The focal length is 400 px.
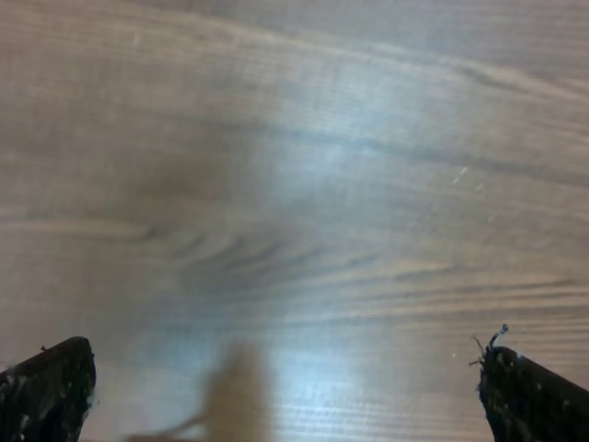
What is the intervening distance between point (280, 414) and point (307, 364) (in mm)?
53

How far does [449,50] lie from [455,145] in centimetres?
7.3

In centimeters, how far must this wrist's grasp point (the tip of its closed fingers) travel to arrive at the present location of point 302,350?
25.8

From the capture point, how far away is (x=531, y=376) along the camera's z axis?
77 mm

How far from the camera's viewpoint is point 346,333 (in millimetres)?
341

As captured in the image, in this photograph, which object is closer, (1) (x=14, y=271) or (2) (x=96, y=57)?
(2) (x=96, y=57)

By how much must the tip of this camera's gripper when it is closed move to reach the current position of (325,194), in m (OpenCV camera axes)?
(0.026, -0.055, 0.225)

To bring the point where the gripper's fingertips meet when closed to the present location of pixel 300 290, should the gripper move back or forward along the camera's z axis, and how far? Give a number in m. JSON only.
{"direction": "forward", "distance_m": 0.237}

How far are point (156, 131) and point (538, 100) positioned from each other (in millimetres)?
304

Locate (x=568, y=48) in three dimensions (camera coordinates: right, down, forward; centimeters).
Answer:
(21.9, -13.7, 31.5)

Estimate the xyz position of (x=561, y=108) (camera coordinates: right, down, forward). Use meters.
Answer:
(0.218, -0.092, 0.322)

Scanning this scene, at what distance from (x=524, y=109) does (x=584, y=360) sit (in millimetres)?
236

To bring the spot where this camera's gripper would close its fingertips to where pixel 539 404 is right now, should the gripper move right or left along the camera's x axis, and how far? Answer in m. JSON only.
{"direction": "right", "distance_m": 0.047}

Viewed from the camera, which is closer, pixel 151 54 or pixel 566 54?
pixel 151 54

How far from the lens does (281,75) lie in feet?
0.995

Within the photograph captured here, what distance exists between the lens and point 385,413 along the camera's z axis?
1.171 ft

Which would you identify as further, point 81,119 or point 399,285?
point 399,285

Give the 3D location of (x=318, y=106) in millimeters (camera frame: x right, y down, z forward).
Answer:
(18, -89, 308)

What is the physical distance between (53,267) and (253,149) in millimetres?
185

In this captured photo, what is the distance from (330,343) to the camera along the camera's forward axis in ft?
1.121

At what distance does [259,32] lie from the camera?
0.297 m

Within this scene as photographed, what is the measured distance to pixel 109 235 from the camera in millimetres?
314

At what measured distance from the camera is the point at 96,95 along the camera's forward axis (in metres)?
0.296

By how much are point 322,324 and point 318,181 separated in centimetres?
12.1

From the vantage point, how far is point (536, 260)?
343 mm
